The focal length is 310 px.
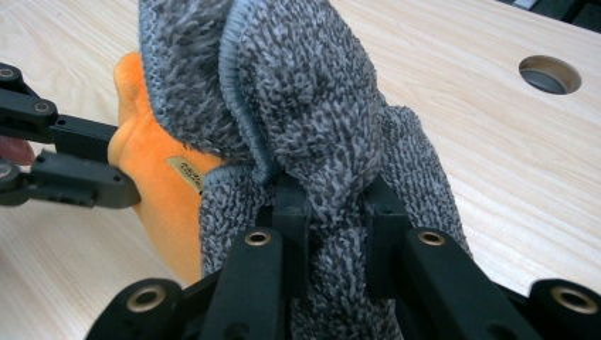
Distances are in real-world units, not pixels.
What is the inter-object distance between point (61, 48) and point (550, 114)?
18.12 inches

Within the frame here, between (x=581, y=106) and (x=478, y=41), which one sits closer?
(x=581, y=106)

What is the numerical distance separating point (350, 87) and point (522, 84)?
27.1cm

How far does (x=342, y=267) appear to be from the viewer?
77mm

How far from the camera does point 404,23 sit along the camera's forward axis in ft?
1.041

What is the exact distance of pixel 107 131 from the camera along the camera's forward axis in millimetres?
138

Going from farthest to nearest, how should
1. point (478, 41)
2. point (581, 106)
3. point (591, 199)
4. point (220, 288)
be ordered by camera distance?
point (478, 41) → point (581, 106) → point (591, 199) → point (220, 288)

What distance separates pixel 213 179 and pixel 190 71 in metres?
0.031

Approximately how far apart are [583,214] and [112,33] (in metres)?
0.441

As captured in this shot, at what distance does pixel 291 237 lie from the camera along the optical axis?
0.074 m

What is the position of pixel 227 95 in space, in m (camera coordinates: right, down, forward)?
(-0.018, -0.018, 0.076)

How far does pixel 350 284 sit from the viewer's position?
77 millimetres

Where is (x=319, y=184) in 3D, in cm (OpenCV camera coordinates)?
(0.5, 0.4, 7.9)

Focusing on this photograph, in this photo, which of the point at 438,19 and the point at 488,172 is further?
the point at 438,19

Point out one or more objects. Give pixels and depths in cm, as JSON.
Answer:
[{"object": "small tag", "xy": [184, 170], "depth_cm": 12.4}]

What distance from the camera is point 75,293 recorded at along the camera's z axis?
0.189m

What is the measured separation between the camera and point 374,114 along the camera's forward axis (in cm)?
8.2

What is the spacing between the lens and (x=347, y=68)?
0.249 ft
